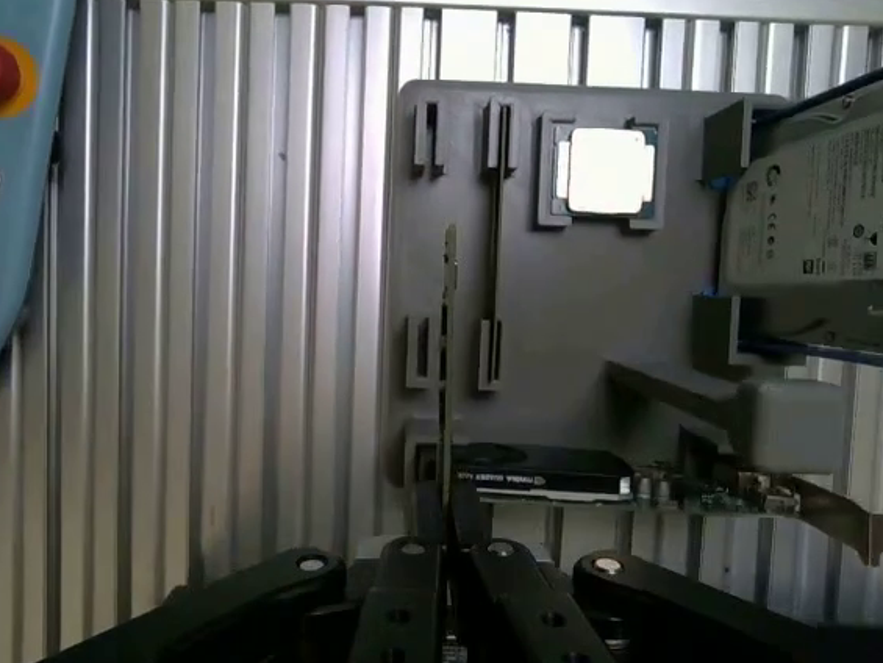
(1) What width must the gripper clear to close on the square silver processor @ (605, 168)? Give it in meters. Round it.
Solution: approximately 0.05 m
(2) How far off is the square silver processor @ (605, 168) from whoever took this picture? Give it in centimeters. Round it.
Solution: approximately 31 cm
